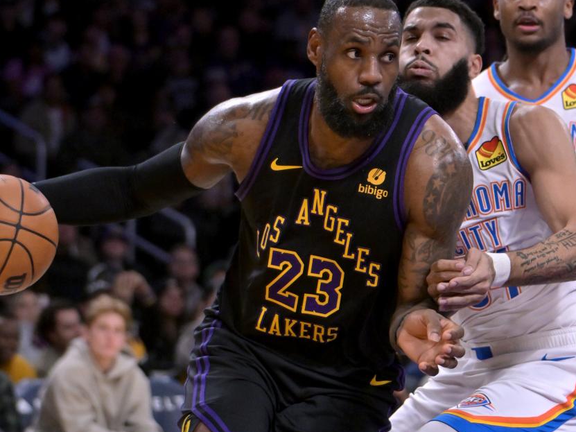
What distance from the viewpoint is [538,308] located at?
837 centimetres

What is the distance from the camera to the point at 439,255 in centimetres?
753

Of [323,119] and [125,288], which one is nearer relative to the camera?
[323,119]

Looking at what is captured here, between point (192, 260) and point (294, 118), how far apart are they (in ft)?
44.0

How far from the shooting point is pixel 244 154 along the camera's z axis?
786 centimetres

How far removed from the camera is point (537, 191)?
317 inches

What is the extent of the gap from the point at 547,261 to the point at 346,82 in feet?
2.90

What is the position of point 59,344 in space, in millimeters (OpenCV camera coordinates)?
(-1679, 944, 16948)

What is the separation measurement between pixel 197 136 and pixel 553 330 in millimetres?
1476

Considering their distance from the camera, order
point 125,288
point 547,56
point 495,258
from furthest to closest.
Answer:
point 125,288 > point 547,56 > point 495,258

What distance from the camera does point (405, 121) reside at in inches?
305

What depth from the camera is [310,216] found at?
7.67m

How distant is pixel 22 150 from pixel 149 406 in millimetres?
9000

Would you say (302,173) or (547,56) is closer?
(302,173)

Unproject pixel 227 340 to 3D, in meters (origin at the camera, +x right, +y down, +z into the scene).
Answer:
(-0.21, 0.43, 7.96)

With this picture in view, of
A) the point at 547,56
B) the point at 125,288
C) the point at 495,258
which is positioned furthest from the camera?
the point at 125,288

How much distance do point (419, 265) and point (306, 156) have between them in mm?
569

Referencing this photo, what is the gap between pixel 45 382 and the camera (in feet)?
49.7

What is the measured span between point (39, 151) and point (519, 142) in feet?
50.2

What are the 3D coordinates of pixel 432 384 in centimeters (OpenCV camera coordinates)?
(56, 65, 887)

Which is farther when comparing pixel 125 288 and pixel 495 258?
pixel 125 288

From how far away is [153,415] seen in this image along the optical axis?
1652 cm

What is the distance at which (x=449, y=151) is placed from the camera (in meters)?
7.60
